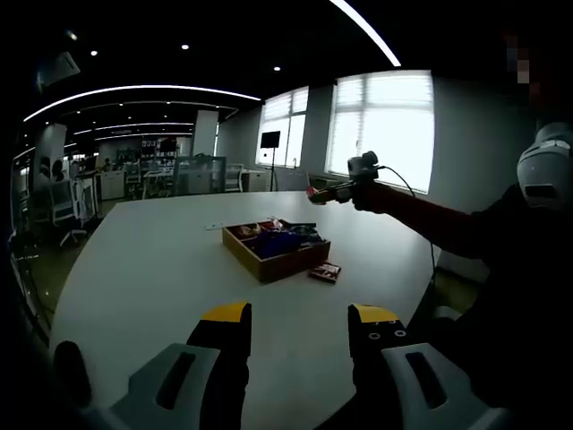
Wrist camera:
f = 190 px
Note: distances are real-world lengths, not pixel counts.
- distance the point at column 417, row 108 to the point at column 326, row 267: 2.59 m.
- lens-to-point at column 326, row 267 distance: 0.41 m.
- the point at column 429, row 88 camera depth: 1.57 m.
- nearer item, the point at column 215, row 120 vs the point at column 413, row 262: The point at column 413, row 262.
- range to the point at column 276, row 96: 3.72 m.
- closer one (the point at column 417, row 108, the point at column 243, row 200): The point at column 243, row 200.
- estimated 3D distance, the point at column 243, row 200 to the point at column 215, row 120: 5.03 m.
